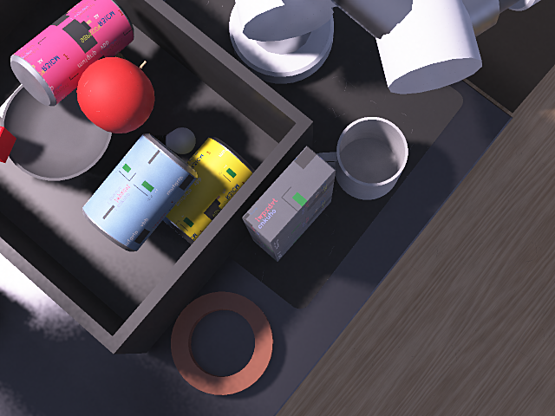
1. how far away is the mug at (x=368, y=158) from the camera in this shot
Report lengths in cm.
102.3
2. how far away is the can at (x=71, y=48) from the camera in this shot
Report lengths in cm.
88.4
3. how far away is the box at (x=290, y=204) from the camera in this shot
Report lengths in cm.
83.5
4. how far away is pixel (x=33, y=23) from the camera in this shot
Report lengths in cm.
106.7
5. how far away is pixel (x=45, y=13) from the camera in this shot
Report lengths in cm.
106.8
6. how far away is pixel (x=35, y=295) from the camera in this shot
Report lengths in cm.
101.6
7. Compute the depth of pixel (x=308, y=333) in camera coordinates. Report lengths in cm.
99.7
8. Could you estimate how far pixel (x=60, y=254) is from the camera? Report lengths in cm.
101.9
